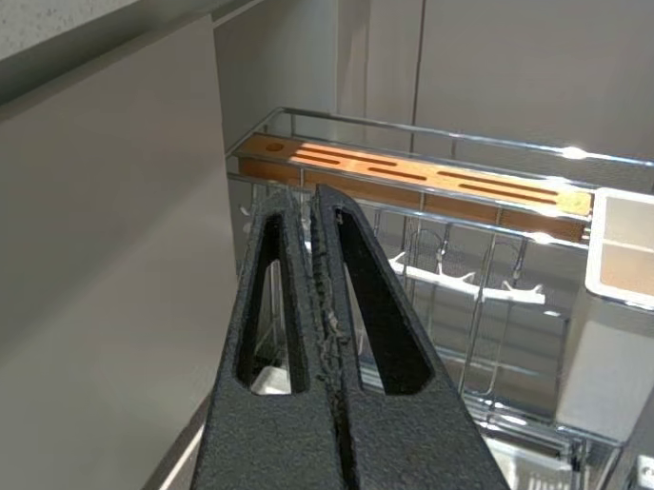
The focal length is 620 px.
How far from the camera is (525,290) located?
0.66m

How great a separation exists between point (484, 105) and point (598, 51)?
132mm

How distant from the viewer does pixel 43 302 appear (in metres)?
0.33

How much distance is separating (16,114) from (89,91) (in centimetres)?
5.3

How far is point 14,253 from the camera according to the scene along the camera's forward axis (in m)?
0.30

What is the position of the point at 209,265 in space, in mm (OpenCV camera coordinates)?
(-102, 18, 520)

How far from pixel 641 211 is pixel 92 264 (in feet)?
1.59

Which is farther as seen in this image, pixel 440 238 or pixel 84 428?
pixel 440 238

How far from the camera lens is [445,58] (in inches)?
29.76

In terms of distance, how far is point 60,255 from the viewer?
335 mm

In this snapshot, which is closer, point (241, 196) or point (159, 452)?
point (159, 452)

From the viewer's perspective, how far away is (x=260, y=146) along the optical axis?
0.70m

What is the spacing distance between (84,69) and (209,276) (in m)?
0.23

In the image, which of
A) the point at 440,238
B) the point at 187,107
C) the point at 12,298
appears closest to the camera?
the point at 12,298

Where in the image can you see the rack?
(461, 156)

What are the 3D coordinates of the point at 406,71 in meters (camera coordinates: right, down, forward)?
(0.095, -0.215, 0.781)

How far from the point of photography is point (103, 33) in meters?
0.36

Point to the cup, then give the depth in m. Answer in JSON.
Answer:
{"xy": [632, 308], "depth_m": 0.488}

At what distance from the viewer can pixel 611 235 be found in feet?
1.98
